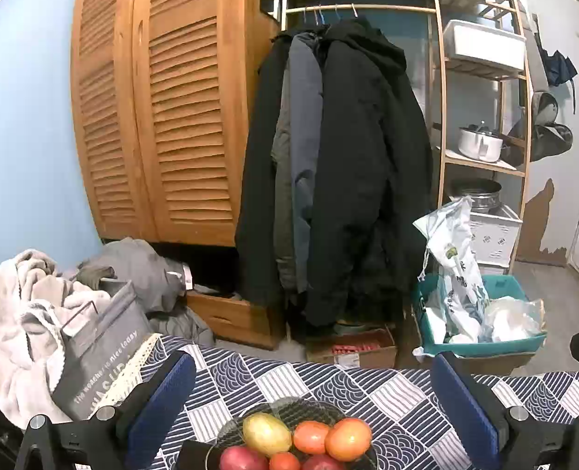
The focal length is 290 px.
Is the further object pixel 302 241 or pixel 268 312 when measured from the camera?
pixel 268 312

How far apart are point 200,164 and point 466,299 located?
2.542ft

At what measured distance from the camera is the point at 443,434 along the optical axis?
0.317 metres

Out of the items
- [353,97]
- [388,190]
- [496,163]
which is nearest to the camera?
[353,97]

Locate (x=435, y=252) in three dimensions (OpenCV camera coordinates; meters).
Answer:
(0.311, 0.032, 0.551)

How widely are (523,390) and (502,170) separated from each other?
0.616 m

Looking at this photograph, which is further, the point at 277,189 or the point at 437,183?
the point at 437,183

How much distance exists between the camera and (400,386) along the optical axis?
0.413m

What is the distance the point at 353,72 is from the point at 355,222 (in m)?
0.336

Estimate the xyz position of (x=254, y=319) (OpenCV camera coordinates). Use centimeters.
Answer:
(-12.0, 28.2, 92.5)

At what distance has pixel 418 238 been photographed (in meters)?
0.619

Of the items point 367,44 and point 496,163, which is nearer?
point 367,44

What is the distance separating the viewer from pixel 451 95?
84.4cm

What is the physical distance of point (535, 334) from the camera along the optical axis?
47.9cm

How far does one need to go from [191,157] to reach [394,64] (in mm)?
595

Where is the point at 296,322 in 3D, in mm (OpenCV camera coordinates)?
(23, 313, 988)

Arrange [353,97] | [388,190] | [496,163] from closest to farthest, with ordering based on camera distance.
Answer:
[353,97] < [388,190] < [496,163]

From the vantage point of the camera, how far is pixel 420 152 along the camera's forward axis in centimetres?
68.4

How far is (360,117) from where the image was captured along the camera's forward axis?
0.557m

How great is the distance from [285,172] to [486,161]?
602 millimetres

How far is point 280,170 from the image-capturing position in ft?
2.028

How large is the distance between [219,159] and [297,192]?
25.9 cm

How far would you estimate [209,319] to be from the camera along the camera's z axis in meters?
0.998
